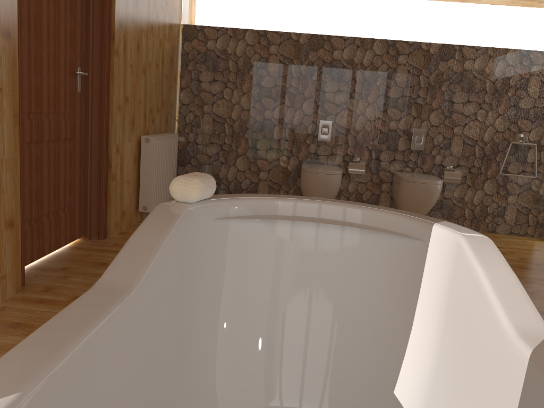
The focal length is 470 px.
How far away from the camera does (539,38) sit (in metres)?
4.21

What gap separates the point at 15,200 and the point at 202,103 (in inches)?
103

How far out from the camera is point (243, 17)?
4.39 m

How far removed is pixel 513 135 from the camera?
4.37 metres

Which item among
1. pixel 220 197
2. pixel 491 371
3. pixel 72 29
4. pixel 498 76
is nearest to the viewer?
pixel 491 371

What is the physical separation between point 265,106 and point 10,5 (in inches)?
107

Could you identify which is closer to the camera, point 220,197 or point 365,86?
point 220,197

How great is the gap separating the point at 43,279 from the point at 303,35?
311cm

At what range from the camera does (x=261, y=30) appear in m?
4.39

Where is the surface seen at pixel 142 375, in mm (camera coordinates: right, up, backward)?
(-265, -351, -965)

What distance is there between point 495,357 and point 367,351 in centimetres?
55

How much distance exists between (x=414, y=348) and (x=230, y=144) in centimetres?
354

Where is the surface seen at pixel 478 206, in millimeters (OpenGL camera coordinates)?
(1978, -28, -4516)

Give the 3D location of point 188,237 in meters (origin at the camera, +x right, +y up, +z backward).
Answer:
(-0.22, -0.09, -1.25)

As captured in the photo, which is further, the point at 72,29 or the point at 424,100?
the point at 424,100

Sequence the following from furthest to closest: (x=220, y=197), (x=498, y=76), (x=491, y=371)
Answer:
(x=498, y=76) > (x=220, y=197) > (x=491, y=371)

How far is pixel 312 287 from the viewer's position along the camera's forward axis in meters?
1.50

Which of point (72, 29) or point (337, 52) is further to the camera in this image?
point (337, 52)

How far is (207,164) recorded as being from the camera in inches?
172

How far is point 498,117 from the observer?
4.36 m

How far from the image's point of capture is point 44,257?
279 cm

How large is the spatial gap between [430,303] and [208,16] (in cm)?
387

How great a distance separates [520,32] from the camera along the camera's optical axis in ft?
13.8
